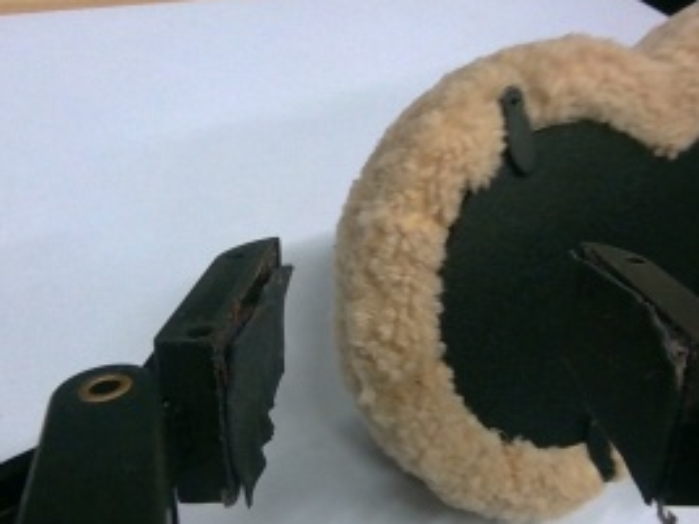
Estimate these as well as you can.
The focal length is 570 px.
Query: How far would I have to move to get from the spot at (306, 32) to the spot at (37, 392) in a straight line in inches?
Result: 11.1
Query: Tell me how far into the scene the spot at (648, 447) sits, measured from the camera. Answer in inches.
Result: 3.1
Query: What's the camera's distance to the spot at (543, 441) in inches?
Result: 6.2
